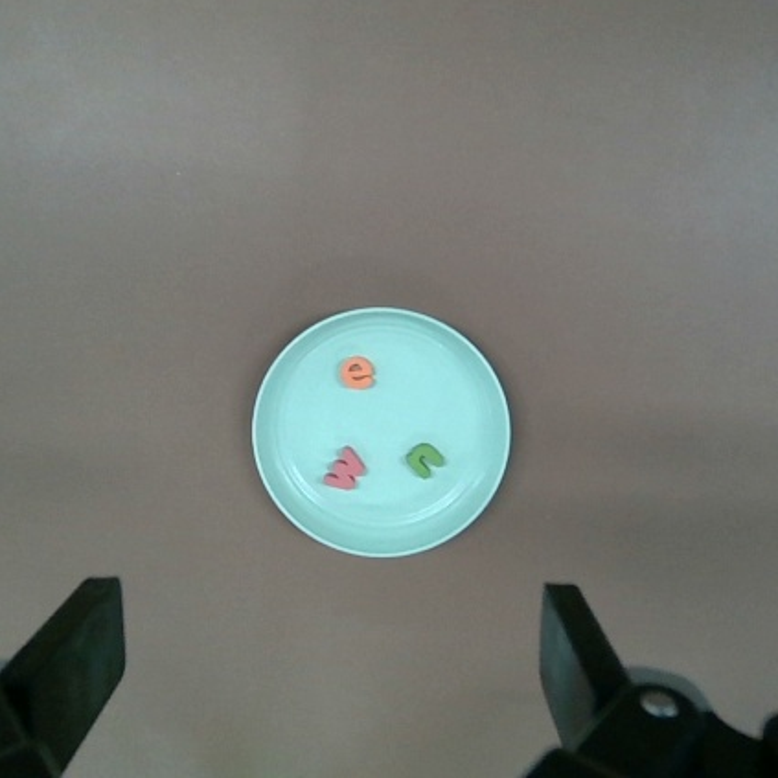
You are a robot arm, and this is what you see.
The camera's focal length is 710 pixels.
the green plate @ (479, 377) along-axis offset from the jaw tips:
38.5 centimeters.
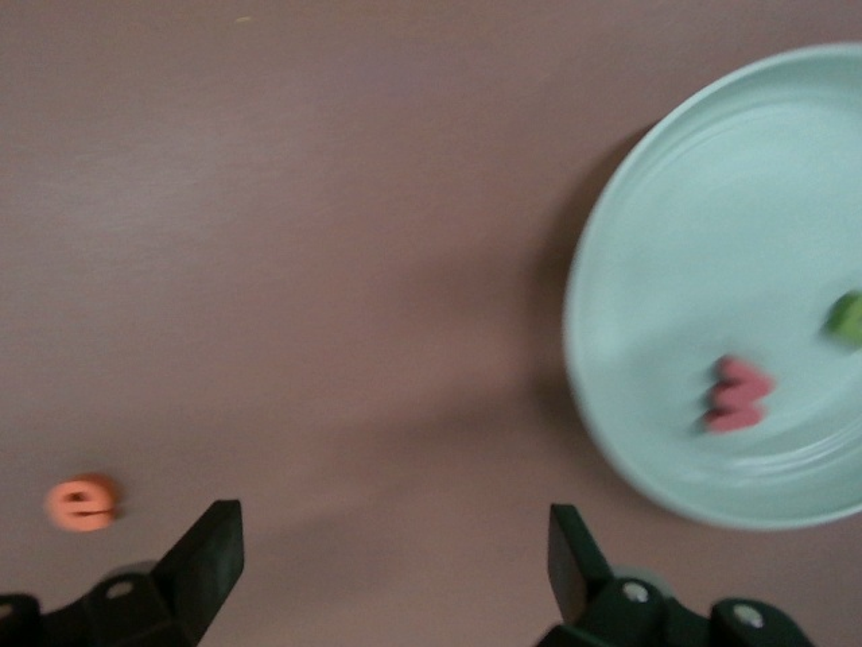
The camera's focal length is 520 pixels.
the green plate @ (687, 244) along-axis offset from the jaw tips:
7.2 centimeters.
